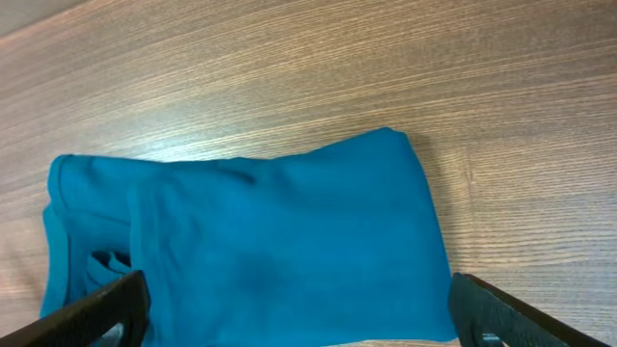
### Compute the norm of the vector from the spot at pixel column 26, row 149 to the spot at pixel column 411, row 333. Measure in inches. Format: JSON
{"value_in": 20.6}

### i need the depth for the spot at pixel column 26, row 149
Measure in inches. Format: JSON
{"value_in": 16.7}

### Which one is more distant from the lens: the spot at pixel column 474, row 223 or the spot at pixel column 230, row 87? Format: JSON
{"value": "spot at pixel column 230, row 87"}

